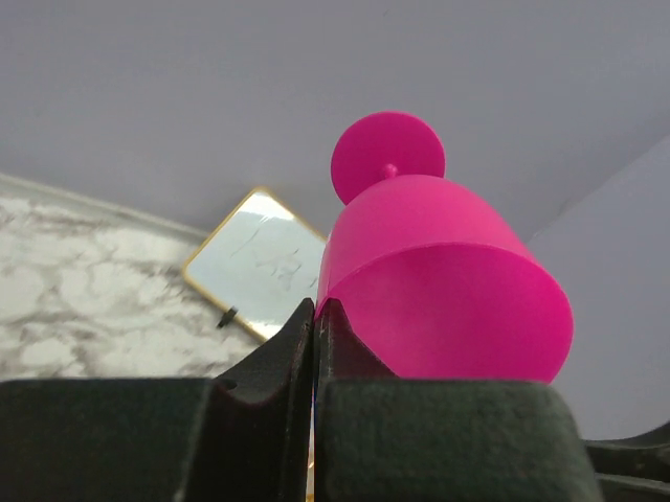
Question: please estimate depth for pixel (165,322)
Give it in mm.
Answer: 632 millimetres.

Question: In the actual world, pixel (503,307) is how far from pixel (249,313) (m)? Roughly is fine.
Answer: 0.58 metres.

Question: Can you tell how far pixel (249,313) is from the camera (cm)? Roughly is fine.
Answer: 69 centimetres.

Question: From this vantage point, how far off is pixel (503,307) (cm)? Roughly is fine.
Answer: 16 centimetres.

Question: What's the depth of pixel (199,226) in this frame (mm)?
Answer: 788 millimetres.

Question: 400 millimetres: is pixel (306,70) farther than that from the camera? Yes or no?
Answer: Yes.

